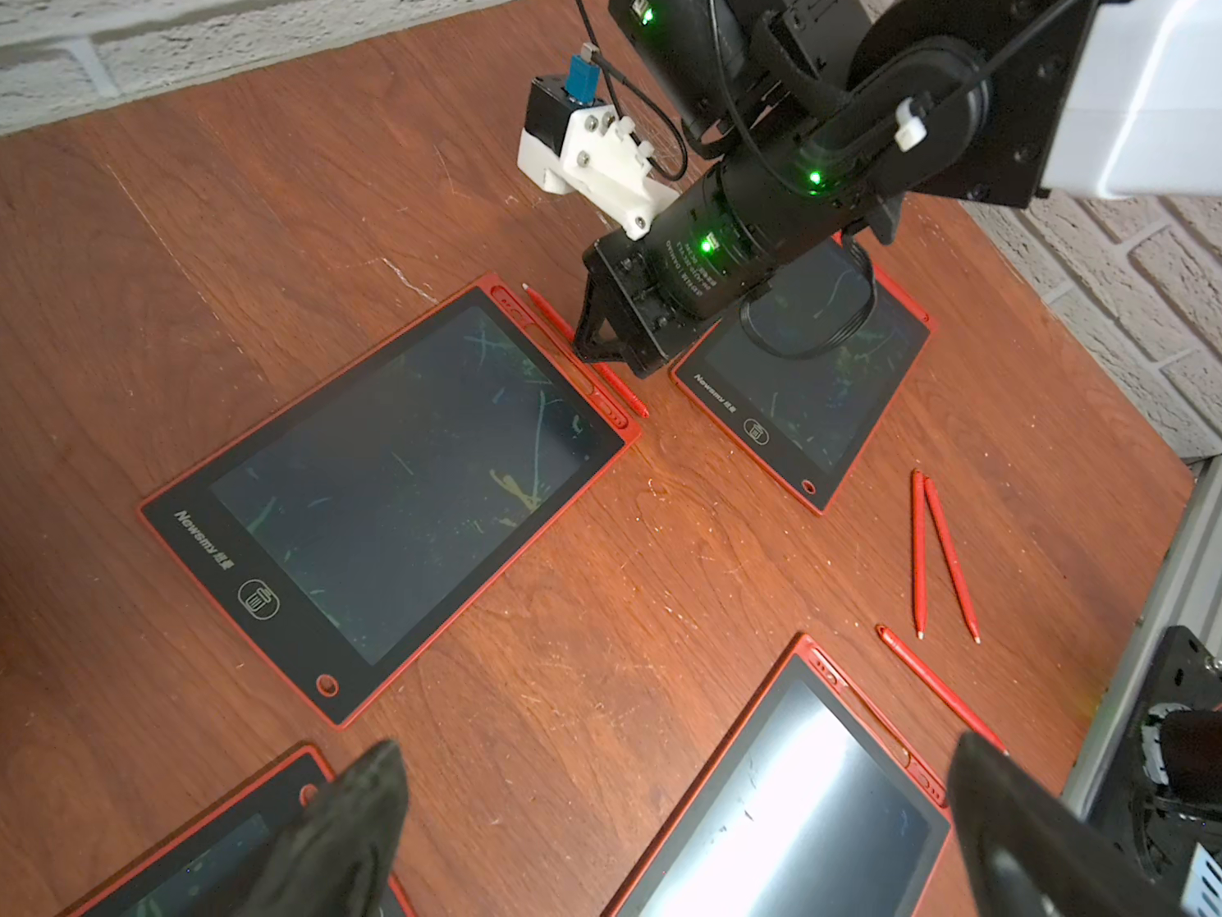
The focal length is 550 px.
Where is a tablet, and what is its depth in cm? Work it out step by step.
Pixel: (342, 529)
Endpoints: (313, 390), (490, 581)
Size in pixels = sqrt((490 - 313)**2 + (581 - 390)**2) = 260 px
True size ~ 14.2 cm
Distance = focal length * true size / size in pixels = 550 * 14.2 / 260 = 30.0 cm
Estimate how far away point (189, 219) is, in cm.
32.0
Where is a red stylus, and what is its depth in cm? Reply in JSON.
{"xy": [933, 501], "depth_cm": 41.5}
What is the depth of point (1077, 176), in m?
0.197
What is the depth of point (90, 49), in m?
0.321
